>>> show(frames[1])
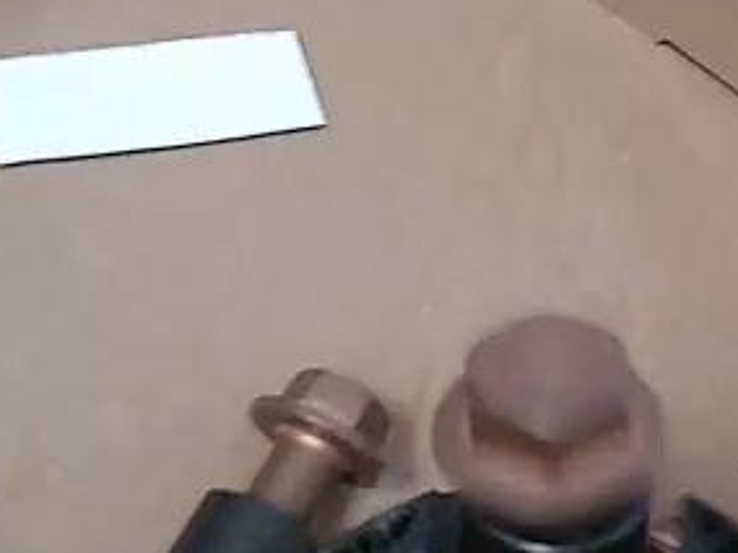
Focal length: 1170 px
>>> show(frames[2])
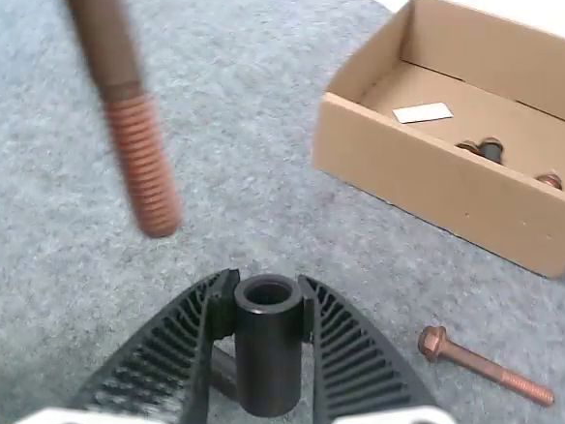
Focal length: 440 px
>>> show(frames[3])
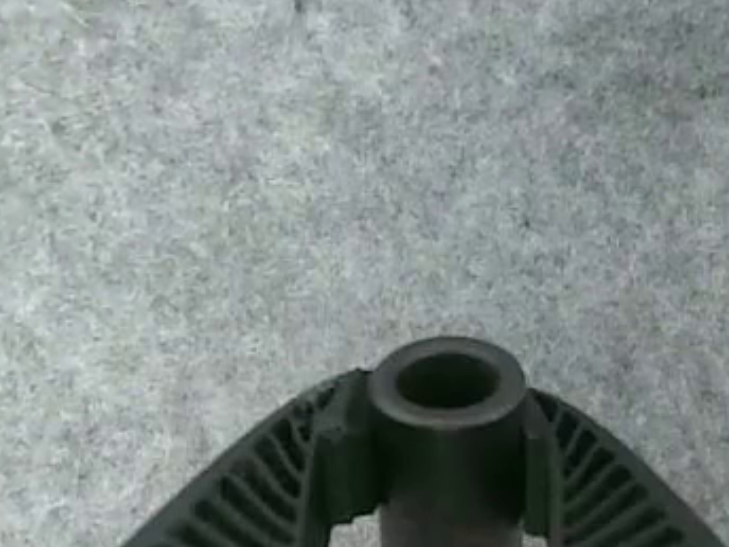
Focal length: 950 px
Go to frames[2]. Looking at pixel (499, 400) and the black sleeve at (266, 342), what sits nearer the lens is the black sleeve at (266, 342).
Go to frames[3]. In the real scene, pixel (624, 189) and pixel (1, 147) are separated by 6.4 inches, point to point.
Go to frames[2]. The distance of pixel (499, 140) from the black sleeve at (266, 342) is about 11.7 inches.
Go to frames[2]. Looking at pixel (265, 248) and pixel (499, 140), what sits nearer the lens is pixel (265, 248).
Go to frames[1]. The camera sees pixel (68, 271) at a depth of 7.1 inches.
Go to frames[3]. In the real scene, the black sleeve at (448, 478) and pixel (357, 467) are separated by 0.5 inches, point to point.
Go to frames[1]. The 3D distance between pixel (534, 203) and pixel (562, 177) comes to 0.3 inches.
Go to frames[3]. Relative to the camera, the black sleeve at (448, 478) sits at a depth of 4.8 inches.
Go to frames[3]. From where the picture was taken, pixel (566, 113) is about 9.7 inches away.
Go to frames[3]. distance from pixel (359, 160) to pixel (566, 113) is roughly 2.2 inches
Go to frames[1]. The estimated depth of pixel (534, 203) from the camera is 8.1 inches.
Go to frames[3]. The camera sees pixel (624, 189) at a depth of 9.6 inches.
